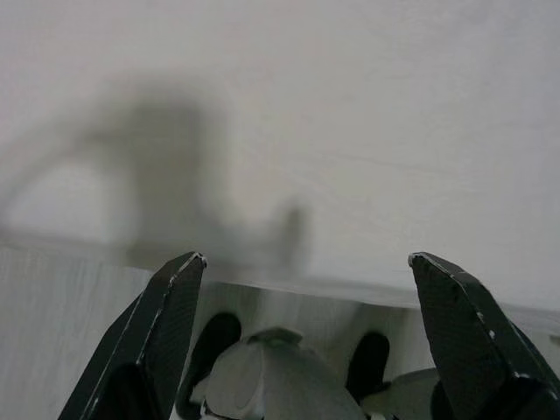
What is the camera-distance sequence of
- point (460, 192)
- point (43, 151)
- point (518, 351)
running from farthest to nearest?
point (460, 192) > point (43, 151) > point (518, 351)

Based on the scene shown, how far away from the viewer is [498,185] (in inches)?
9.14

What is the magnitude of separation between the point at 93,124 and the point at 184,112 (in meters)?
0.05

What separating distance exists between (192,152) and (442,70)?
0.17 m

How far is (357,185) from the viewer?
214 mm

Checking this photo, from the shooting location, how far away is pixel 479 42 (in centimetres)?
23.3

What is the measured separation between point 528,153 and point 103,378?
10.68 inches

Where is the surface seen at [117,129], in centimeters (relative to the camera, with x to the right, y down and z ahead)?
(-8.5, -4.2, 18.4)

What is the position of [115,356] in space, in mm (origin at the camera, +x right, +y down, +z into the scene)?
(-31, 28, 67)

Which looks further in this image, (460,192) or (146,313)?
(460,192)

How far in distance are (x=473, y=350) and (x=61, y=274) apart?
724 millimetres

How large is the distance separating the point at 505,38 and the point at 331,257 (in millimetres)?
188

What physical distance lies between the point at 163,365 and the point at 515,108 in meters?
0.26

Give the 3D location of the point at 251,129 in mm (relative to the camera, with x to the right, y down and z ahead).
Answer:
(-17, -46, 201)

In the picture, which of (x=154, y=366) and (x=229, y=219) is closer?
(x=154, y=366)

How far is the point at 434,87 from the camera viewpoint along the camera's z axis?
22.5cm

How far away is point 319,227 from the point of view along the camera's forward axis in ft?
0.69

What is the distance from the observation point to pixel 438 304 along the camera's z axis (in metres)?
0.09

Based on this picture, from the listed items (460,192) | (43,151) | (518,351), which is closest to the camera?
(518,351)

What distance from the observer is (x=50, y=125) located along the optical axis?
178mm

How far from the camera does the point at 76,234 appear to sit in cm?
19.6

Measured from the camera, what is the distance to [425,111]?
224mm

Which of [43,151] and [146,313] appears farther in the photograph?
[43,151]
